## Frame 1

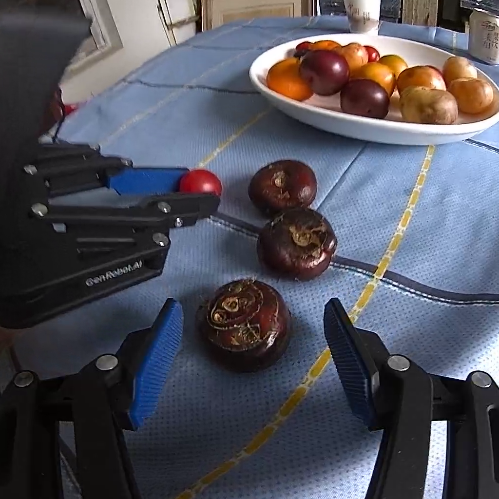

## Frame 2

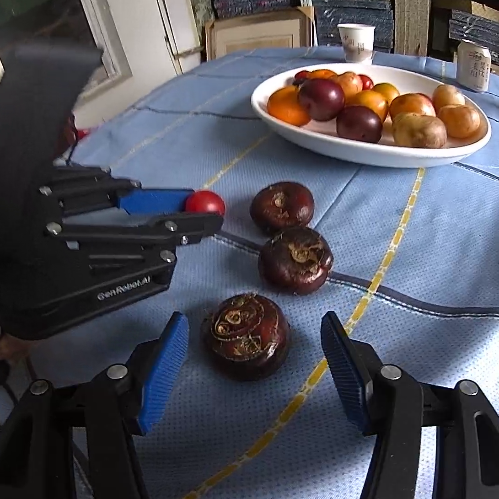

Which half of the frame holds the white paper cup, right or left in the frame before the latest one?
right
